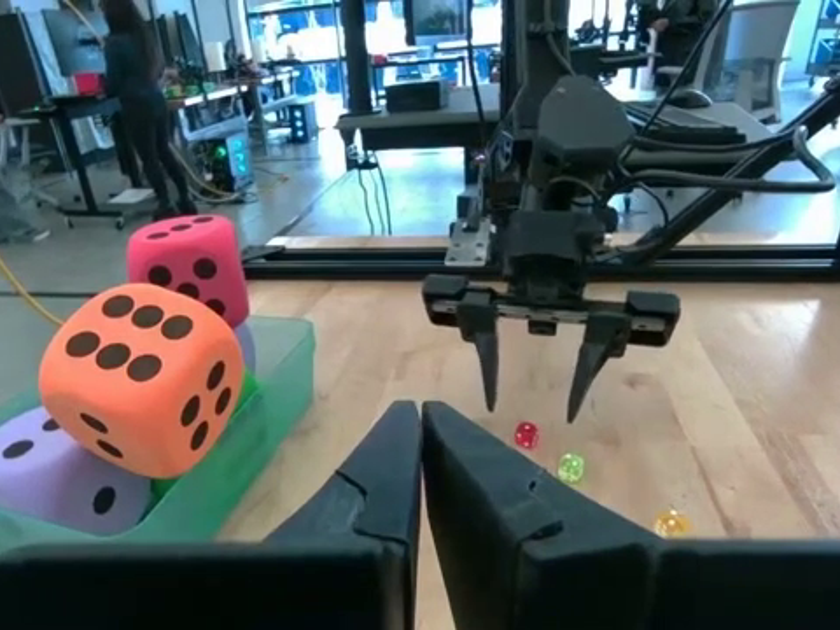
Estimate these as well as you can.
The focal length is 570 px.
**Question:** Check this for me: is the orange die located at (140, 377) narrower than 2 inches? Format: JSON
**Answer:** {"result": false}

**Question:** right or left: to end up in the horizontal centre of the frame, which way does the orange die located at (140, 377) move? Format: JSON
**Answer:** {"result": "right"}

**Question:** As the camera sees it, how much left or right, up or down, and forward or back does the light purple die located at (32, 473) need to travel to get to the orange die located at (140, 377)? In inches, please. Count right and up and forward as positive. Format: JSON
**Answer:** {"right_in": 3.2, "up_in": 2.4, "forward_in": -1.8}

